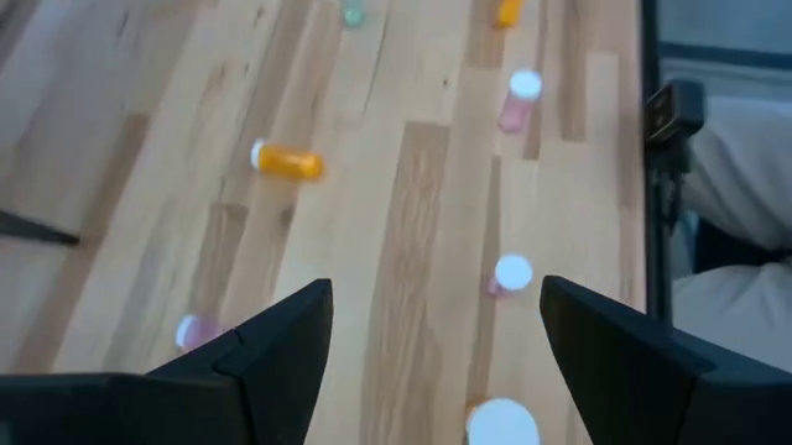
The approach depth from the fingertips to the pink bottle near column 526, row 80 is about 27 cm.
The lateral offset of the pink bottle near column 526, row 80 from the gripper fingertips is 10 cm right.
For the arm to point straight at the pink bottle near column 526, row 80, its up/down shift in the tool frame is 6 cm up.
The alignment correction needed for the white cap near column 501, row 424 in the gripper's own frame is 6 cm right and 16 cm down.
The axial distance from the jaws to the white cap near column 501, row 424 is 11 cm.
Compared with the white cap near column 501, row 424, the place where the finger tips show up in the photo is higher.
